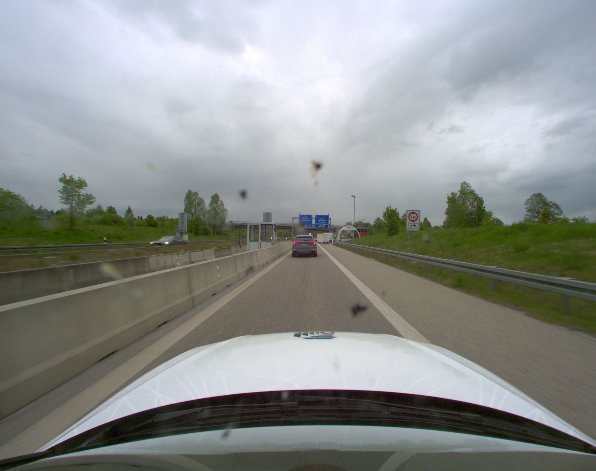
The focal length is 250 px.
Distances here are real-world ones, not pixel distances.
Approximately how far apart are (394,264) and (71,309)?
13.0 metres

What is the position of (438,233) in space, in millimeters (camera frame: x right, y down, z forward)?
(14727, -191, 25642)

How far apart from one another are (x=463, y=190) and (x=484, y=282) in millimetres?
37787

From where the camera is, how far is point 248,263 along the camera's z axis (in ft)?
36.0

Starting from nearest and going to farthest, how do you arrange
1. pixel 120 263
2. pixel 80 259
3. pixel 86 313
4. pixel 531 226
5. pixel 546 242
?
pixel 86 313, pixel 80 259, pixel 120 263, pixel 546 242, pixel 531 226

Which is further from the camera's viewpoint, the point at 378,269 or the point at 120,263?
the point at 378,269

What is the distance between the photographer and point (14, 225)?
92.7 feet

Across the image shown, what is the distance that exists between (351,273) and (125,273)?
8299 millimetres

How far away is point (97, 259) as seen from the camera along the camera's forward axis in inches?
339

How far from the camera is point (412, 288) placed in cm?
721

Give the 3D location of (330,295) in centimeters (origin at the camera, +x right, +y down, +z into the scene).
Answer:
(87, 155, 657)

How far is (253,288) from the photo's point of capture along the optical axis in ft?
25.4

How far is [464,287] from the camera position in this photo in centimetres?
698

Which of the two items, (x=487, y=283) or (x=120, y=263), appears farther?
(x=120, y=263)

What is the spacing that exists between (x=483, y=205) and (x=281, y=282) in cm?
4037

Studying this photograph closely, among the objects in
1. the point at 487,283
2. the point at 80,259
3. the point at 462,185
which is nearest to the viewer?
the point at 487,283

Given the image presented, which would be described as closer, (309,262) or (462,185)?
(309,262)

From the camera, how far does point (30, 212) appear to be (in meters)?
38.5

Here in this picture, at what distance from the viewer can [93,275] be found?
795cm

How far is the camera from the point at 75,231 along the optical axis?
32.9 m

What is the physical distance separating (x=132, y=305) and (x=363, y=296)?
489 cm

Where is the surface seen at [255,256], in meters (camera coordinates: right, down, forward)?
(-2.02, 0.98, 12.44)

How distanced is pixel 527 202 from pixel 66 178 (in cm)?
8138
